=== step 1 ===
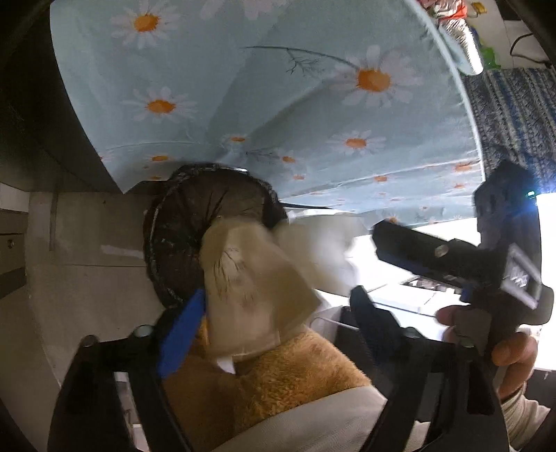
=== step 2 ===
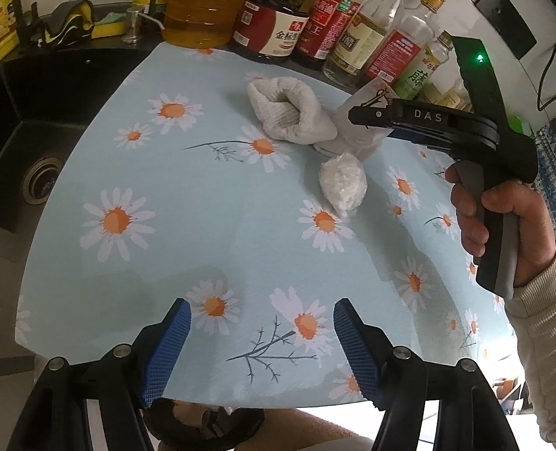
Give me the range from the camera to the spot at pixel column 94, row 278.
Roughly 6 in.
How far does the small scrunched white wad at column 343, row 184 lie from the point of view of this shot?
Roughly 9 in.
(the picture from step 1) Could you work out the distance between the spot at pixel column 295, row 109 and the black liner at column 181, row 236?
Roughly 13 in.
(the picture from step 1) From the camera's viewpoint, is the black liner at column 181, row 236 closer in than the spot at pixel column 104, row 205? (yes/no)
Yes.
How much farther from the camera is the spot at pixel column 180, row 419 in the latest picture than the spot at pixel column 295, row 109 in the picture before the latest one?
10 in.
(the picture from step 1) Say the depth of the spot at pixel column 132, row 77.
Roughly 3 in.
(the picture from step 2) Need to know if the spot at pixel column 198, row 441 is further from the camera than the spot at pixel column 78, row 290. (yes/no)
Yes.
